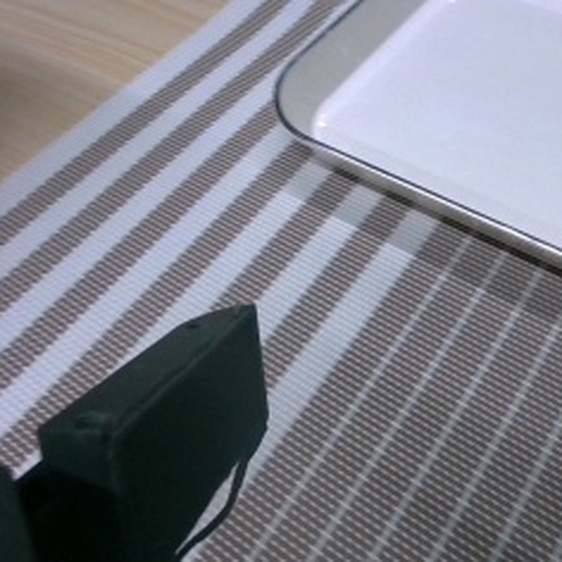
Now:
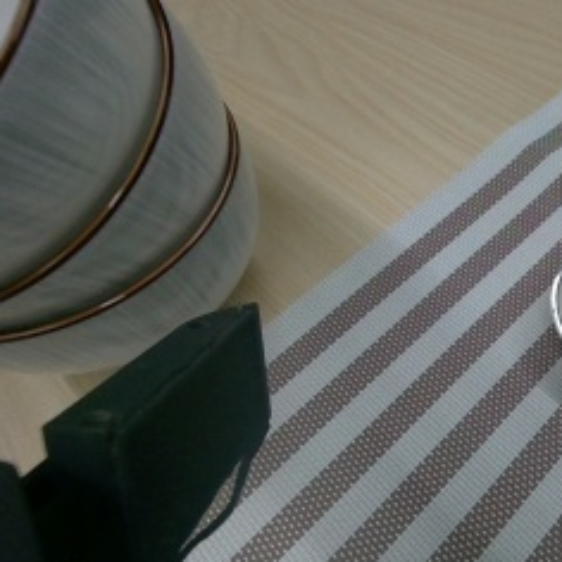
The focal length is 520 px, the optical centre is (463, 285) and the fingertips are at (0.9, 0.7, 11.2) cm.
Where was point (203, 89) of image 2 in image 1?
out of view
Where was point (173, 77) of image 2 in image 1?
out of view
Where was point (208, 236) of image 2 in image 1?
out of view
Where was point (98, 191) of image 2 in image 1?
out of view
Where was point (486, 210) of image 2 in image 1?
[234, 52]
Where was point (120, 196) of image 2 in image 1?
out of view
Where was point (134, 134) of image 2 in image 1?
out of view
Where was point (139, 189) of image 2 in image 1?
out of view
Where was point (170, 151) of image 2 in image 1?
out of view
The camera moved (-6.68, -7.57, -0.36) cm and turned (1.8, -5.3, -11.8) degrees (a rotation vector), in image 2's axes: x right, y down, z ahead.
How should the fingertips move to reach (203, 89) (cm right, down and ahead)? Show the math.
In image 1: out of view, so can't triangulate
Depth ≈ 14.8 cm
Right of the camera = (x − centre x) × depth / focal length = (203 − 463) × 14.8 / 520 = -7.4 cm
Down from the camera = (y − centre y) × depth / focal length = (89 − 285) × 14.8 / 520 = -5.6 cm
From the fingertips = (right, down, depth) − fingertips = (-7.4, -5.6, 14.8) − (0.9, 0.7, 11.2) = (-8.3, -6.3, 3.6) cm
Is that point where the fingertips would close? no
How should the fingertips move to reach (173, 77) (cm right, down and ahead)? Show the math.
In image 1: out of view, so can't triangulate
Depth ≈ 13.3 cm
Right of the camera = (x − centre x) × depth / focal length = (173 − 463) × 13.3 / 520 = -7.4 cm
Down from the camera = (y − centre y) × depth / focal length = (77 − 285) × 13.3 / 520 = -5.3 cm
From the fingertips = (right, down, depth) − fingertips = (-7.4, -5.3, 13.3) − (0.9, 0.7, 11.2) = (-8.3, -6.0, 2.1) cm
Is that point where the fingertips would close? no
